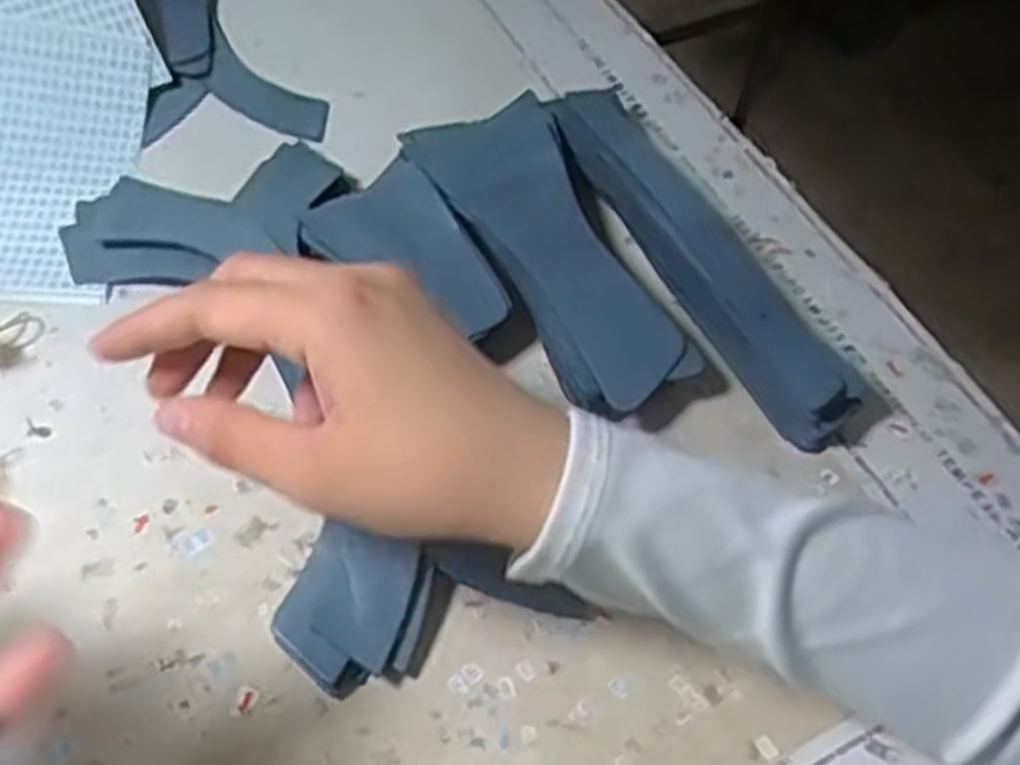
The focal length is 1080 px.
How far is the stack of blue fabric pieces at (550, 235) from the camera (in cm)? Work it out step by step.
Edge pixels: (461, 122), (640, 406)
True size ≈ 14.1 cm
Size in the image = √((640 − 461)² + (406 − 122)²) = 336 px
Distance = focal length × true size / size in the image = 1080 × 14.1 / 336 = 45.3 cm
